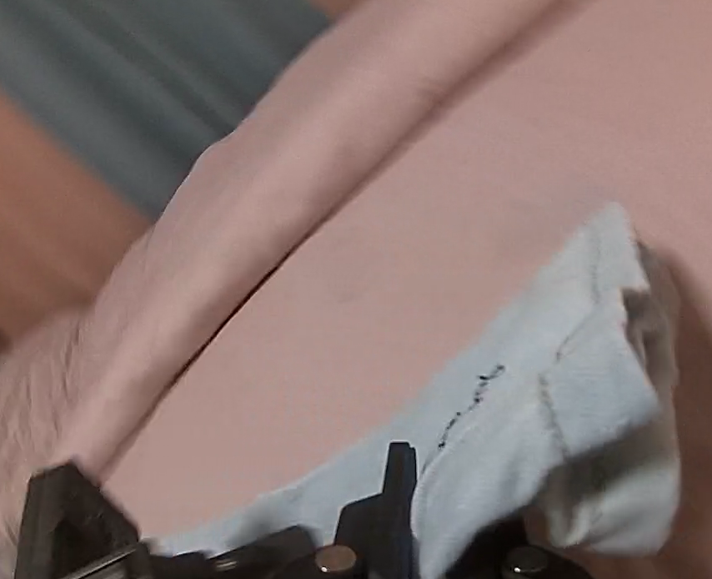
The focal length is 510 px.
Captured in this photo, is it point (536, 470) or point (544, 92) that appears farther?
point (544, 92)

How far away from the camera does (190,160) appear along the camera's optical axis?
1.314 meters

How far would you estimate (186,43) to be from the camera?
1157 mm

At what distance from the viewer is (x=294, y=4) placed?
113.7 centimetres

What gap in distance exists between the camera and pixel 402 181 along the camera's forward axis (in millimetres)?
442

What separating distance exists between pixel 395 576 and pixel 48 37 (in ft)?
4.931

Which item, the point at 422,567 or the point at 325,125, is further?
the point at 325,125

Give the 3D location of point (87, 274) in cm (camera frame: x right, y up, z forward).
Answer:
(-85.1, 6.0, 146.6)

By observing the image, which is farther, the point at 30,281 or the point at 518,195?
the point at 30,281

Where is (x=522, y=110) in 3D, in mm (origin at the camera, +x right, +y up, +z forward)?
(120, 136, 354)

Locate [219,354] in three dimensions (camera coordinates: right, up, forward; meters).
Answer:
(-0.151, -0.069, 0.549)

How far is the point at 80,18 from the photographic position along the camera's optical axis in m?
1.065

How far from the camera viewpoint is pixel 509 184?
12.00 inches

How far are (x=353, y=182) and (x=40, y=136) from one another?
3.983ft

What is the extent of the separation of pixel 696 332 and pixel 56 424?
47.27 inches

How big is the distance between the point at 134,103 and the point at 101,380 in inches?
34.02

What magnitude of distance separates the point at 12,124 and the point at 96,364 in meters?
0.802

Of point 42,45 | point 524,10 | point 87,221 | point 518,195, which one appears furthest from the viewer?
point 87,221

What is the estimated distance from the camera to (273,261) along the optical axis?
0.560 metres

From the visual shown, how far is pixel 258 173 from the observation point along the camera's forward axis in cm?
56.7

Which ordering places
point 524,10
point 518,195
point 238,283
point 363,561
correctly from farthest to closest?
1. point 238,283
2. point 524,10
3. point 518,195
4. point 363,561

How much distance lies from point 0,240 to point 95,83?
2.086ft

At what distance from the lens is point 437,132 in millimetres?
447
